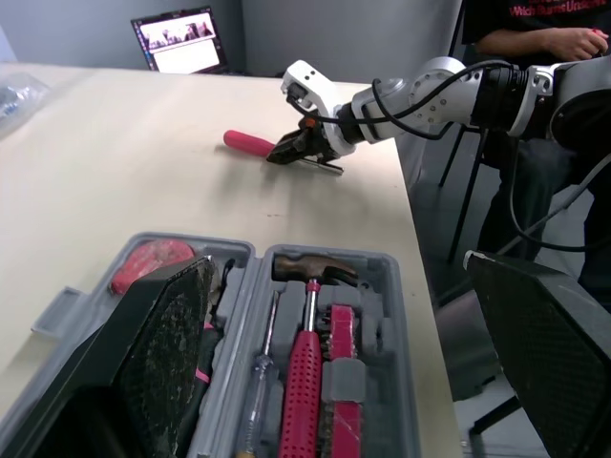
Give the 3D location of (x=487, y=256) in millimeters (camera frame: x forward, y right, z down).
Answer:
(95, 46, 7)

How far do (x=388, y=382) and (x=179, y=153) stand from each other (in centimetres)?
39.5

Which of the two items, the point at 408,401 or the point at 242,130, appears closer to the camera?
the point at 408,401

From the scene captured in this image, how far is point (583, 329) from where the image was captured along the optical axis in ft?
0.203

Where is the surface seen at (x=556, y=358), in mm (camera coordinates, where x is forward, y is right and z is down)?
(68, 45, 23)

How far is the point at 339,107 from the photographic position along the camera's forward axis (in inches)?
16.48

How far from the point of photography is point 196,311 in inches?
3.40

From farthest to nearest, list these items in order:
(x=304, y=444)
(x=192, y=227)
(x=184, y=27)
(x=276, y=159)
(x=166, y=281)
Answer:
1. (x=184, y=27)
2. (x=276, y=159)
3. (x=192, y=227)
4. (x=304, y=444)
5. (x=166, y=281)

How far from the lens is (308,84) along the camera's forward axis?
40.0cm

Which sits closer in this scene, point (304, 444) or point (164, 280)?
point (164, 280)

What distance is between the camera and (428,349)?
0.922ft

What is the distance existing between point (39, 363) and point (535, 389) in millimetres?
307

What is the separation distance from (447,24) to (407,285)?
107.2 cm

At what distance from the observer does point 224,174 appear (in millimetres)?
465

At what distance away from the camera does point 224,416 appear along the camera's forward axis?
8.94 inches

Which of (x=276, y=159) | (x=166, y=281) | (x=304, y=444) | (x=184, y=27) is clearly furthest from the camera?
(x=184, y=27)

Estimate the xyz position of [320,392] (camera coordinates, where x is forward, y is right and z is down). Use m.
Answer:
(0.245, 0.009, 0.107)

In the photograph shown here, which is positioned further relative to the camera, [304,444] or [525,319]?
[304,444]

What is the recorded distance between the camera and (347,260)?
13.14 inches

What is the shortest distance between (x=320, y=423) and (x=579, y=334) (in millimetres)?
204

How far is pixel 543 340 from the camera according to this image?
0.071 metres

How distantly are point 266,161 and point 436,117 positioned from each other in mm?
217

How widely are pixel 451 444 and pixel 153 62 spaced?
1180 mm
